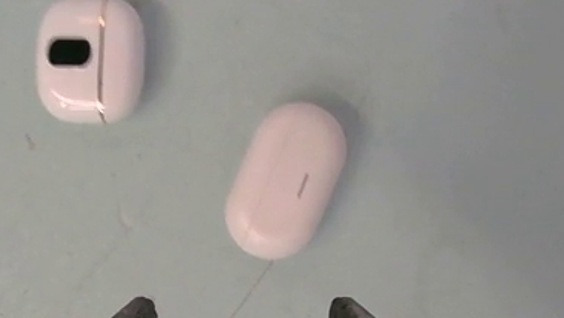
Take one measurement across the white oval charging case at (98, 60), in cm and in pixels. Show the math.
True span ≈ 4.4 cm
Edge pixels: (36, 60), (143, 60)
Apparent span = 143 - 36 = 107 px
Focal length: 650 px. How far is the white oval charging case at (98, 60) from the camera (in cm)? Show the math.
Distance from the camera = focal length * true span / apparent span = 650 * 4.4 / 107 = 26.7 cm
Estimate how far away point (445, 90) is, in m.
0.282
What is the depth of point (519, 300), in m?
0.281
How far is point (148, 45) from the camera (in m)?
0.287
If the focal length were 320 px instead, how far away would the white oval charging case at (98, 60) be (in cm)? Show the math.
Distance from the camera = focal length * true span / apparent span = 320 * 4.4 / 107 = 13.2 cm
